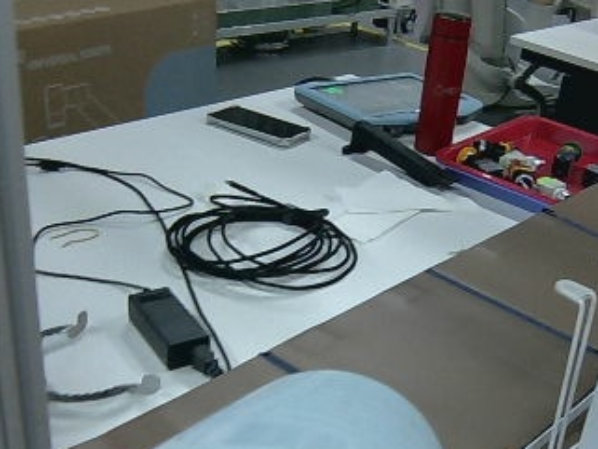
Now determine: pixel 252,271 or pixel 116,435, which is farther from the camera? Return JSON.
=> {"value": "pixel 252,271"}
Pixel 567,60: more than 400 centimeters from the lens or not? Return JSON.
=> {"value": false}
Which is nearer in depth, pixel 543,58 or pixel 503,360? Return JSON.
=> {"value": "pixel 503,360"}
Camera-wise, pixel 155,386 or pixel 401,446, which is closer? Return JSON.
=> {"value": "pixel 401,446"}
